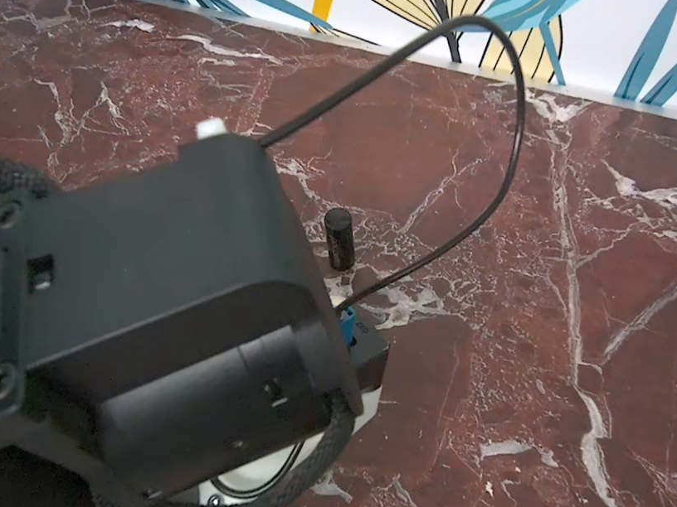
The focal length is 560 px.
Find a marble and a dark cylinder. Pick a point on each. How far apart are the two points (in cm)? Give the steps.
Marble: at (605, 445), depth ≈ 36.5 cm
Dark cylinder: at (339, 224), depth ≈ 40.0 cm
Offset in the image plane ≈ 22.4 cm
Depth offset = 40.0 - 36.5 = 3.5 cm
Distance = sqrt(offset in the image plane^2 + depth offset^2) = sqrt(22.4^2 + 3.5^2) = 22.7 cm
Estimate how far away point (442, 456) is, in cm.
35.9
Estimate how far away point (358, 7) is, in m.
0.59
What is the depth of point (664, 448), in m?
0.36
